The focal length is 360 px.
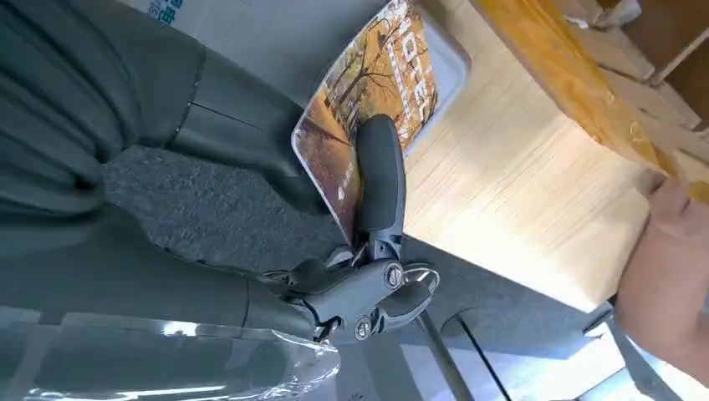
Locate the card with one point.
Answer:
(367,100)

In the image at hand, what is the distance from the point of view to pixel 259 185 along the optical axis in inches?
44.34

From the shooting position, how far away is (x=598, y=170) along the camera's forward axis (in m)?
0.297

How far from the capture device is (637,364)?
286.5 centimetres

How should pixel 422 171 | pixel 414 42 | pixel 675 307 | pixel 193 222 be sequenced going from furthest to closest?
pixel 193 222 → pixel 675 307 → pixel 422 171 → pixel 414 42

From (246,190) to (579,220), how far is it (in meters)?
0.957

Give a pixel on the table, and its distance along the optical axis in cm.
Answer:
(518,192), 27.7 cm

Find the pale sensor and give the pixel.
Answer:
[444, 75]

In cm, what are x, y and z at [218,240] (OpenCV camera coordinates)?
(-45.5, 12.4, 120.4)

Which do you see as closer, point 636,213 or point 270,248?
point 636,213

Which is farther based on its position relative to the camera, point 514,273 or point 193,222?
point 193,222

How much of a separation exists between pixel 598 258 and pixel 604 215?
0.079 metres

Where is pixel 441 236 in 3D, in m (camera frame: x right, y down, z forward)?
(0.066, 0.026, 0.280)

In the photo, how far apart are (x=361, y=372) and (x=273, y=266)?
496 millimetres

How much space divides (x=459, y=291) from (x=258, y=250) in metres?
1.185

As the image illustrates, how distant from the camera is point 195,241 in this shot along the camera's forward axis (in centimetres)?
116.8

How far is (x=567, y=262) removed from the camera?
0.380m

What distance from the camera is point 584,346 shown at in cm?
338.3

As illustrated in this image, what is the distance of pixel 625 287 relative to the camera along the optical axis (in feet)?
1.506

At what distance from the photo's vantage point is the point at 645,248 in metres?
0.412
